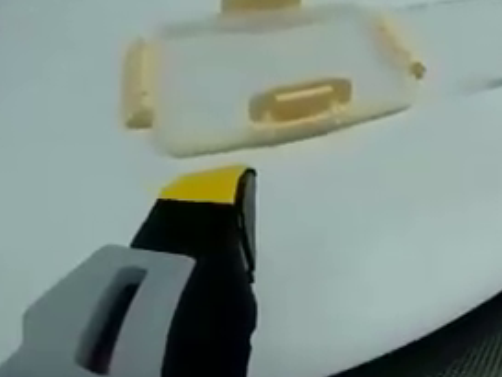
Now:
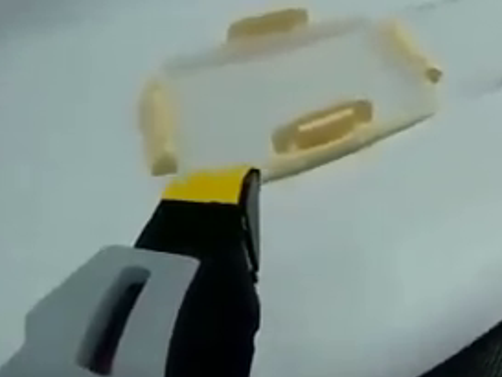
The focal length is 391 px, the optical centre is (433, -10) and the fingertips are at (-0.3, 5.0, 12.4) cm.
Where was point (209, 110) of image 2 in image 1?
[192, 73]
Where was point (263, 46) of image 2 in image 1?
[255, 21]
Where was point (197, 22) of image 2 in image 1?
out of view
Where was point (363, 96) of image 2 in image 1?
[343, 75]
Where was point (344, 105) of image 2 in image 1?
[324, 82]
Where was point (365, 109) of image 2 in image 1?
[343, 88]
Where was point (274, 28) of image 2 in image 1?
[268, 5]
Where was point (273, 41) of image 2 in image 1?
[265, 17]
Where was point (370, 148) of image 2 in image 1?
[347, 130]
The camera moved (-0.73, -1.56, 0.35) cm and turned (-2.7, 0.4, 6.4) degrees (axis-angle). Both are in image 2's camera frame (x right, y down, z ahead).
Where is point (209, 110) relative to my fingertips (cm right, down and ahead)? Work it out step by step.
Same point in image 1: (192, 73)
Lens distortion: significant, but it mostly cancels in the depth
With the camera's turn undone = (192, 73) rotated by (2.7, -0.4, -6.4) degrees = (200, 80)
Disparity in y = 80 - 110 = -30 px
Pixels from centre = 80 - (-10) = 90 px
Depth = (focal length × move down - pixels from centre × move ahead) / disparity = (391 × (-1.56) - 90 × 0.35) / (-30) = (-609.96 - 31.5) / (-30) = -641.46 / (-30) = 21.4 cm
Right of the camera ≈ -14.5 cm
Down from the camera ≈ 7.8 cm
Offset = (right, down, depth) - fingertips = (-14.5, 7.8, 21.4) - (-0.3, 5.0, 12.4) = (-14.2, 2.8, 9.0) cm
Would closing now pinch that exact spot? no
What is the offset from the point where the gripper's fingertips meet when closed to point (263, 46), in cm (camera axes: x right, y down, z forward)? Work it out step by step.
Same point in image 1: (255, 21)
Lens distortion: significant, but it mostly cancels in the depth
With the camera's turn undone = (255, 21) rotated by (2.7, -0.4, -6.4) degrees = (256, 22)
Disparity in y = 22 - 46 = -24 px
Pixels from centre = 22 - (-10) = 32 px
Depth = (focal length × move down - pixels from centre × move ahead) / disparity = (391 × (-1.56) - 32 × 0.35) / (-24) = (-609.96 - 11.2) / (-24) = -621.16 / (-24) = 25.9 cm
Right of the camera ≈ -12.1 cm
Down from the camera ≈ 4.1 cm
Offset = (right, down, depth) - fingertips = (-12.1, 4.1, 25.9) - (-0.3, 5.0, 12.4) = (-11.8, -0.9, 13.5) cm
Would closing now pinch that exact spot? no
